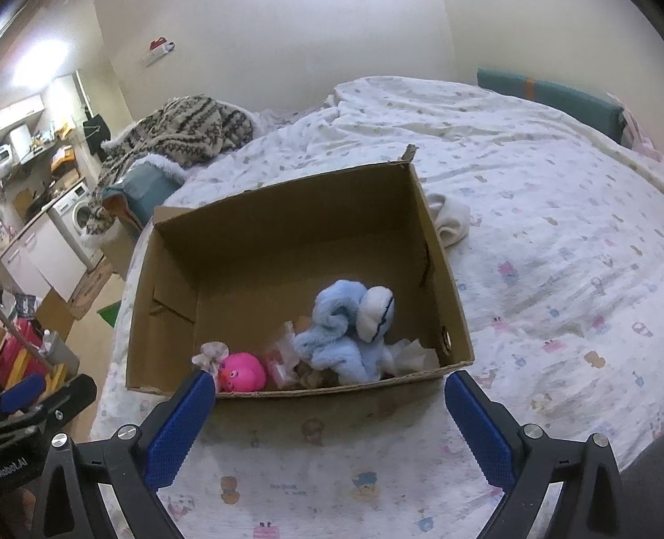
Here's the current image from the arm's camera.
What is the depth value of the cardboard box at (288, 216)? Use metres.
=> 0.290 metres.
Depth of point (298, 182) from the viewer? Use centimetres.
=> About 25.0 centimetres.
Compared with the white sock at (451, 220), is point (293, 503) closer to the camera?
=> yes
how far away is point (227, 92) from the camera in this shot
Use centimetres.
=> About 131.8 centimetres.
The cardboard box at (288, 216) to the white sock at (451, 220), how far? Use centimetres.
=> About 19.1 centimetres.
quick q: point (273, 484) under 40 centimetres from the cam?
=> yes
